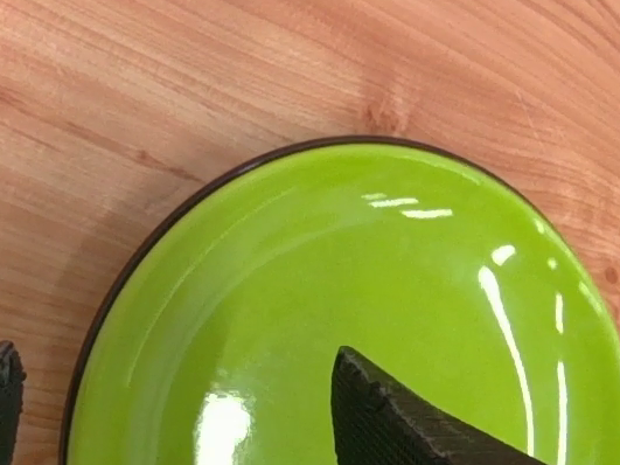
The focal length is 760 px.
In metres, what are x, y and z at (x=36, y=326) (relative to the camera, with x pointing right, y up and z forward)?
(-0.065, -0.022, 0.173)

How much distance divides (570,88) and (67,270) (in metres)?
0.17

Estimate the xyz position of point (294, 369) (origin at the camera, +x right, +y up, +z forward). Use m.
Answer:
(-0.004, -0.035, 0.191)

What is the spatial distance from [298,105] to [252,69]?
0.02 metres

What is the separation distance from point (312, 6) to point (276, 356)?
0.10m

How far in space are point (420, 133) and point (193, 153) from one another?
0.07 metres

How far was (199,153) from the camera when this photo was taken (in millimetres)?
197

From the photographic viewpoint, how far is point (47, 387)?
0.17 meters

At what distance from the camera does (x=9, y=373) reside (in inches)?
5.00

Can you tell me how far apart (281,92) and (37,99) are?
6.6cm

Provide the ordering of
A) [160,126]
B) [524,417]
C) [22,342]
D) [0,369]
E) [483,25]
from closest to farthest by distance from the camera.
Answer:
[0,369] < [22,342] < [160,126] < [524,417] < [483,25]

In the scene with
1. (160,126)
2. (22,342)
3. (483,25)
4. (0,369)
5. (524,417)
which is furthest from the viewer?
(483,25)

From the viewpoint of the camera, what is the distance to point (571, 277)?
0.21 m

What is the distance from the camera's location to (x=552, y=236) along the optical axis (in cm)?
20.7

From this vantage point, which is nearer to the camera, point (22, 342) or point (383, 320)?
point (22, 342)

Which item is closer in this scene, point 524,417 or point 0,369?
point 0,369

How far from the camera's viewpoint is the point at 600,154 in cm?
26.0

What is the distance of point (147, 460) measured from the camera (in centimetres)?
16.5

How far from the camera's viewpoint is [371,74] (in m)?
0.22

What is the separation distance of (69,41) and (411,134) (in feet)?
0.33

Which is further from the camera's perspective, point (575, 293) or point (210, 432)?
point (575, 293)

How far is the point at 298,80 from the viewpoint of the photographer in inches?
8.36

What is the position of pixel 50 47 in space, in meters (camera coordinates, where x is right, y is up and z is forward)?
(-0.064, 0.046, 0.181)
